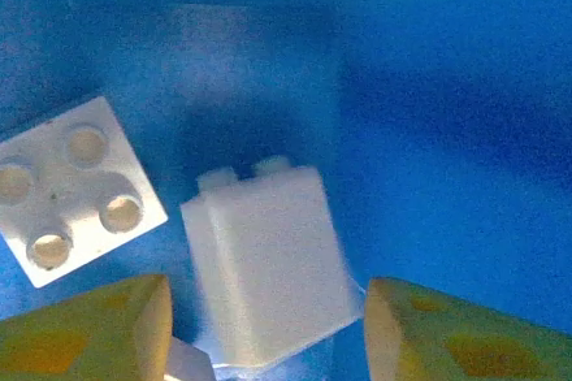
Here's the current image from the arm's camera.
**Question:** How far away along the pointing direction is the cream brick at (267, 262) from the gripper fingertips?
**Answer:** 1.5 centimetres

